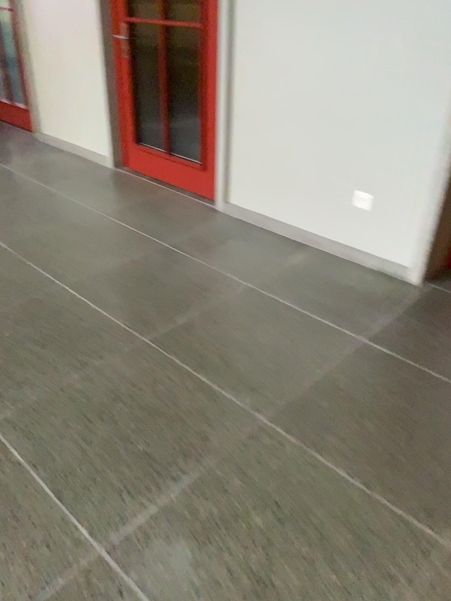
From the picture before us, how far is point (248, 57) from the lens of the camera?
2.91 meters

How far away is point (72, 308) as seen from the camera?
7.89 ft

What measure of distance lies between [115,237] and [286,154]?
115cm

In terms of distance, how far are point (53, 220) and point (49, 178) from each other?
902 mm

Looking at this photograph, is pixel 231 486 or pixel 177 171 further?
pixel 177 171

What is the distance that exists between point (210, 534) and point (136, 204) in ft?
8.53

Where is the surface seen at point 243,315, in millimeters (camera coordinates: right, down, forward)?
(87, 73, 2375)

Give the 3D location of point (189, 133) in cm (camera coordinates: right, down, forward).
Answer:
(-30, -139, 417)

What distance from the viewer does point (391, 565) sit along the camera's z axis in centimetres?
136

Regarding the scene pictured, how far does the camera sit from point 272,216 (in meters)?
3.21

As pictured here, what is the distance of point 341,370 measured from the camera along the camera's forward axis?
206 cm

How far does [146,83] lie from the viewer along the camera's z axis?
3951 mm

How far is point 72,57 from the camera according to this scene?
414cm

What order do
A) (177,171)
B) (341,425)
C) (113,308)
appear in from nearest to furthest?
(341,425), (113,308), (177,171)

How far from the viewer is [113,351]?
213cm

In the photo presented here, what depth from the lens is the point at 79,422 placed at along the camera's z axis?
1.78m

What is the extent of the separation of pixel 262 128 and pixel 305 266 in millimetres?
899

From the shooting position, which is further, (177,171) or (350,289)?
(177,171)

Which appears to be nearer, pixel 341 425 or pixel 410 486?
pixel 410 486

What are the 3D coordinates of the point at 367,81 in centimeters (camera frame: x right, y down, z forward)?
(70, -108, 247)

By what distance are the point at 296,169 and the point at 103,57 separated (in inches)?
76.7

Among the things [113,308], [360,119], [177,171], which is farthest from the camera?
[177,171]

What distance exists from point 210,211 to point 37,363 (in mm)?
1812
